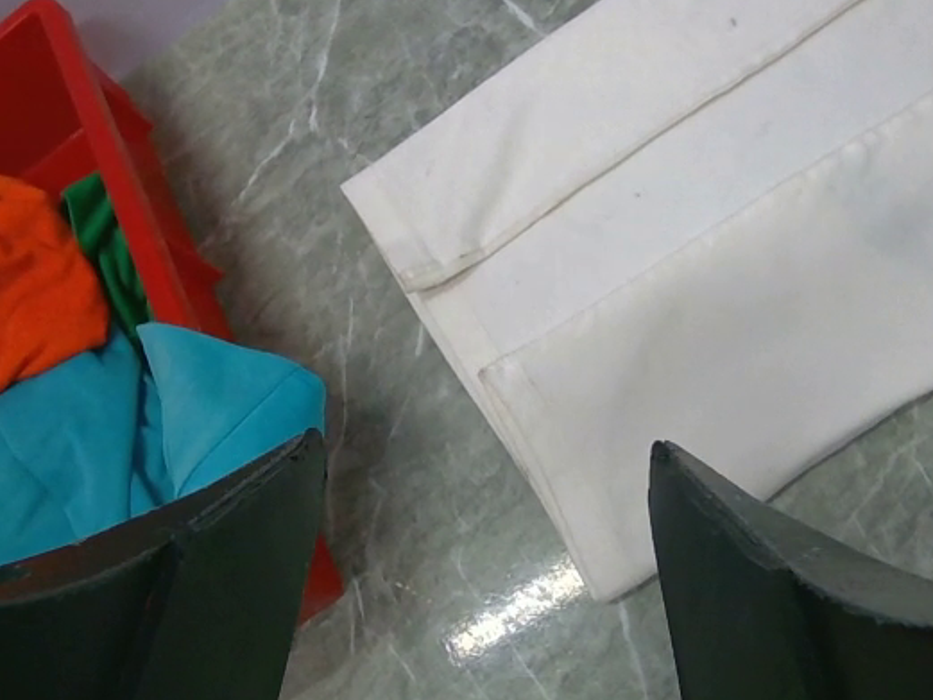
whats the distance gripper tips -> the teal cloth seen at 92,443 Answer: Looks like 301mm.
